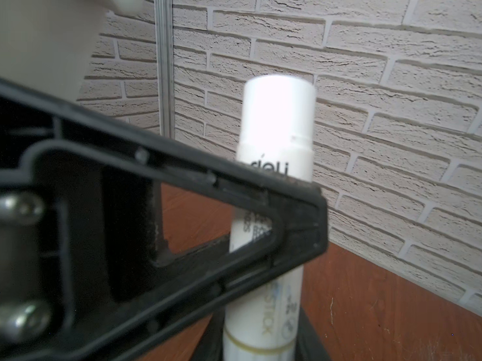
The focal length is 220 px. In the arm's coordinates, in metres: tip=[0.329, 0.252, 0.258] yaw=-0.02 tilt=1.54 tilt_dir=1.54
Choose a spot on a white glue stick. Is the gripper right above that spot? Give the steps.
White glue stick: at (276, 118)
Spot straight below the gripper: (255, 315)
Error right in the picture: about -0.003 m
Error up in the picture: about 0.005 m
Picture right, in the arm's axes = (cos(yaw), sin(yaw)) = (cos(-0.02), sin(-0.02)) = (1.000, -0.020)
Picture up, in the arm's axes = (-sin(yaw), cos(yaw)) = (0.020, 1.000)
Move = error right * picture right + error up * picture up = -0.003 * (1.000, -0.020) + 0.005 * (0.020, 1.000) = (-0.003, 0.005) m
New position = tip + move = (0.329, 0.252) + (-0.003, 0.005) = (0.326, 0.257) m
Distance to move = sqrt((-0.003)^2 + 0.005^2) = 0.006 m
Lined up (within 0.02 m)? 0.006 < 0.02, so yes
